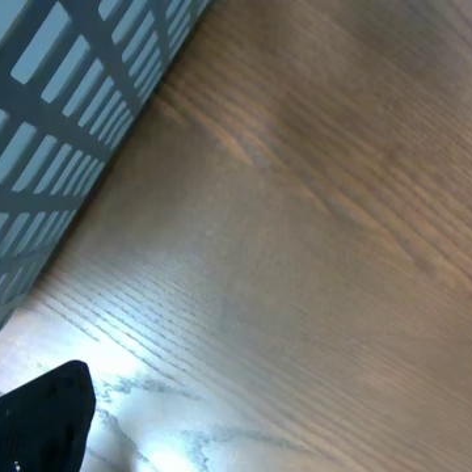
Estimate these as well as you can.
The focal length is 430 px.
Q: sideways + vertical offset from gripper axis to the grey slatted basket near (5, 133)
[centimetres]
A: left: 9.6 centimetres, up: 4.1 centimetres
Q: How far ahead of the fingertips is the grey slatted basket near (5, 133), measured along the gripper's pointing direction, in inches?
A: 2.8 inches
